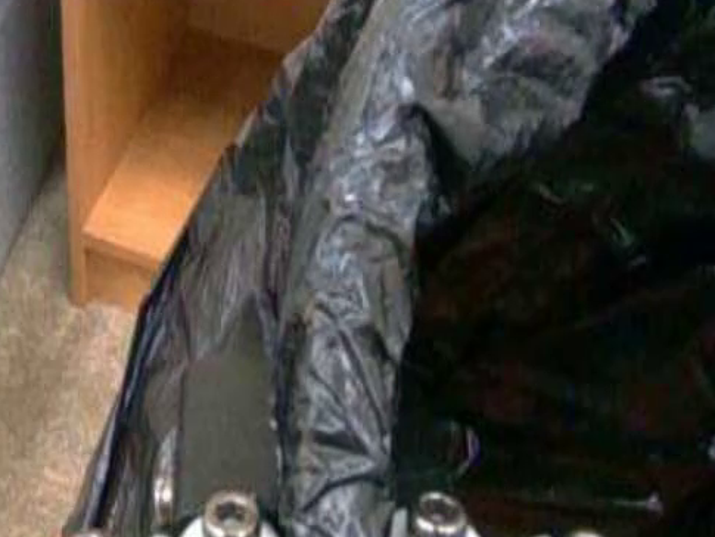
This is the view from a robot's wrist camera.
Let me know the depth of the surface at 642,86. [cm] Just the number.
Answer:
18.4
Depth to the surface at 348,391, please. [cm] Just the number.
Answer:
10.4
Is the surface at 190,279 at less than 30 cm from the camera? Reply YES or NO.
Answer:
YES
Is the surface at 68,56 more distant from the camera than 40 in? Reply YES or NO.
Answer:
NO
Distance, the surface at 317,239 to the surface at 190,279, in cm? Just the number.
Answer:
4.2
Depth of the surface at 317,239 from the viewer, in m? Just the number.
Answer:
0.113
